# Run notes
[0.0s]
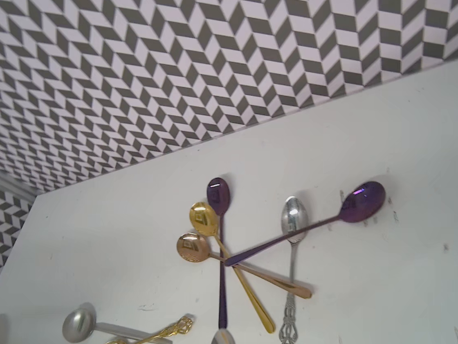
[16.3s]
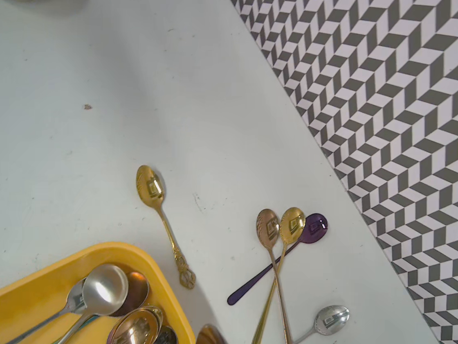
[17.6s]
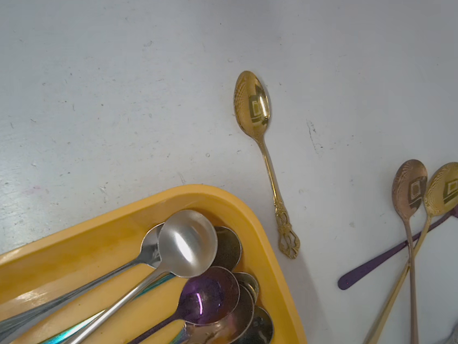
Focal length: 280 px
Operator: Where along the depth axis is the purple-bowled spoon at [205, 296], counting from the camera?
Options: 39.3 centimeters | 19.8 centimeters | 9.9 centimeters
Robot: 19.8 centimeters
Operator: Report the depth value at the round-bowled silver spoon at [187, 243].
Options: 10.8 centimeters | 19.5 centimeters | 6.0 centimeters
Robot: 19.5 centimeters
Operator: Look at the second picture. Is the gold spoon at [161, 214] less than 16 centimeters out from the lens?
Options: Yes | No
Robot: No
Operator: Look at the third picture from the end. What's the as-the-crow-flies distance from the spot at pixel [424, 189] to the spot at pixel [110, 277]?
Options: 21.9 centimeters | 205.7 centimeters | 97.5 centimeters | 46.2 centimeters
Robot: 46.2 centimeters
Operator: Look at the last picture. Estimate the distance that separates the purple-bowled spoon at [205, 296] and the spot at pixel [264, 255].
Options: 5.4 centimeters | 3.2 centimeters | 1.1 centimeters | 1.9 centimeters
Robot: 5.4 centimeters
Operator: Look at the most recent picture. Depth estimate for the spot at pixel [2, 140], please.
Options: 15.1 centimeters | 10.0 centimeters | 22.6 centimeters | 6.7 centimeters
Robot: 22.6 centimeters
